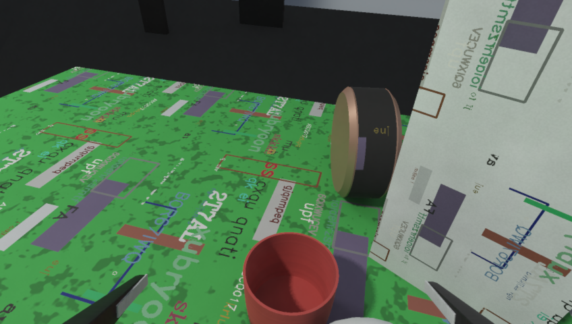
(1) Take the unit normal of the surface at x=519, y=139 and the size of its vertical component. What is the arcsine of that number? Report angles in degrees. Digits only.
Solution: 0
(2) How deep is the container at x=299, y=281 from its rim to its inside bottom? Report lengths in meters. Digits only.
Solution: 0.035
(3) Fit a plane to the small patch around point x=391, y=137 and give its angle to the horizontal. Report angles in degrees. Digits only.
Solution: 50
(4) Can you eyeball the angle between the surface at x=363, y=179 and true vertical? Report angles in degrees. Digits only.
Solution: 4
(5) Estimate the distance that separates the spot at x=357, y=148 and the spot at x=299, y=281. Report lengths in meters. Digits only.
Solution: 0.090
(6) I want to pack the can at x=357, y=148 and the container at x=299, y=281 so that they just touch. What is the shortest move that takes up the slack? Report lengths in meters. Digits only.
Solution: 0.062
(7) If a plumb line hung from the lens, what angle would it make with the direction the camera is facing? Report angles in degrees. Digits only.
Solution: 54
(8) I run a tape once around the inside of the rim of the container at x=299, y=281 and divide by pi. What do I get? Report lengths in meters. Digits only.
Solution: 0.043
